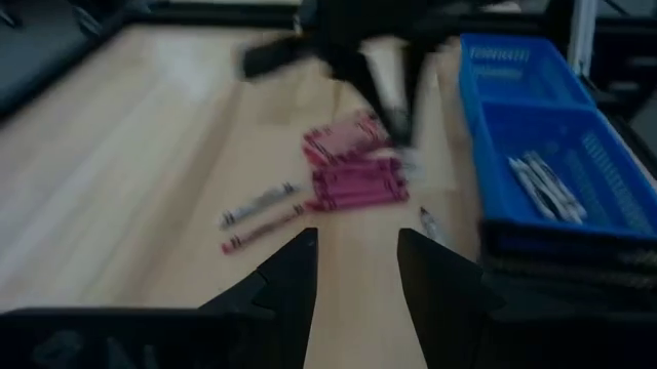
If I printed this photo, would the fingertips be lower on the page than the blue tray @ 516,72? yes
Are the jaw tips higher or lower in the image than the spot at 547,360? higher
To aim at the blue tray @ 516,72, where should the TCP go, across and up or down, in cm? right by 23.8, up by 5.0
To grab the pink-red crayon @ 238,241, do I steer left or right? left
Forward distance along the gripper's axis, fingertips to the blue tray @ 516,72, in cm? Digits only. 37.2
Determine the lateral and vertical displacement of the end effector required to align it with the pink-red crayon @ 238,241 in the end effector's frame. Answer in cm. left by 8.7, down by 8.1
